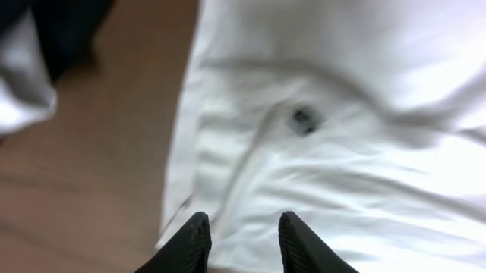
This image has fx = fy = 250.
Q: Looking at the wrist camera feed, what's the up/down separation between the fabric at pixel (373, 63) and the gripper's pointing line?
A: Offset is 46 mm up.
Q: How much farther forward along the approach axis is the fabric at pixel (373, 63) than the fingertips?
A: Estimated 89 mm.
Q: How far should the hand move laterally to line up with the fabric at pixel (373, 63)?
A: 82 mm to the right, roughly.
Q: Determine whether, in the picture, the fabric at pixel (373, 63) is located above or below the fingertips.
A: The fabric at pixel (373, 63) appears above the fingertips in the picture.
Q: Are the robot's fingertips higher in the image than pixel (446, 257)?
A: Yes.
